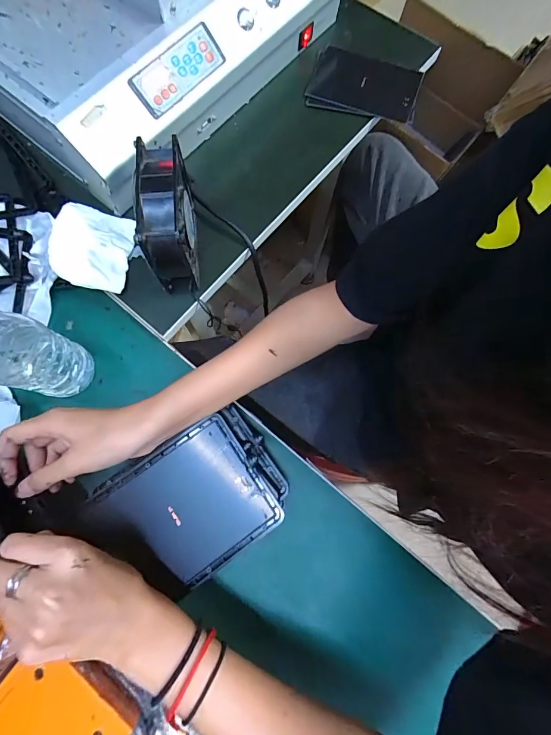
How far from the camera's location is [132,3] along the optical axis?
35.8 centimetres

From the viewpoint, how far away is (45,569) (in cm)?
24.3

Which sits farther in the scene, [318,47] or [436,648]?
[318,47]

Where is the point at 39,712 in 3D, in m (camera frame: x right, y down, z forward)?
(-0.182, 0.262, 0.293)

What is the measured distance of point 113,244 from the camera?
0.41 metres

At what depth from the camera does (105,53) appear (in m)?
0.34

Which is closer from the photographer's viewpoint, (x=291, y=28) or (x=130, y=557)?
(x=130, y=557)

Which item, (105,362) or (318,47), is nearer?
(105,362)

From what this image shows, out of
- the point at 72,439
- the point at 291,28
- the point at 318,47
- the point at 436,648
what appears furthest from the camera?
the point at 318,47

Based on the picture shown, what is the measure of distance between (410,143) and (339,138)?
0.31 meters

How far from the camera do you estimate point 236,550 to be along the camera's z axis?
0.34 meters

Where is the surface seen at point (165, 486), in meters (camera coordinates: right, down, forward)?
(-0.106, 0.112, 0.350)

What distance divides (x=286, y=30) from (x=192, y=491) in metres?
0.55

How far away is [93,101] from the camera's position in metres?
0.33

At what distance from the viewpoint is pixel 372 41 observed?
50.9 cm

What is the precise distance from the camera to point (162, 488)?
35.0 centimetres

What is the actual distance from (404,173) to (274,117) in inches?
10.01

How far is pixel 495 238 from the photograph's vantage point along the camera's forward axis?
0.759ft

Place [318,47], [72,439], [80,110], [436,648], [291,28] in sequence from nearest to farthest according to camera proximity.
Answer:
[72,439] < [80,110] < [436,648] < [291,28] < [318,47]

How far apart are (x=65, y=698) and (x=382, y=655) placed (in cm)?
27.5

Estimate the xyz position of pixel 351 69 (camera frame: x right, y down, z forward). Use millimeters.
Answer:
(108, -430, 488)

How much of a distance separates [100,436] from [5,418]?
5.34 inches
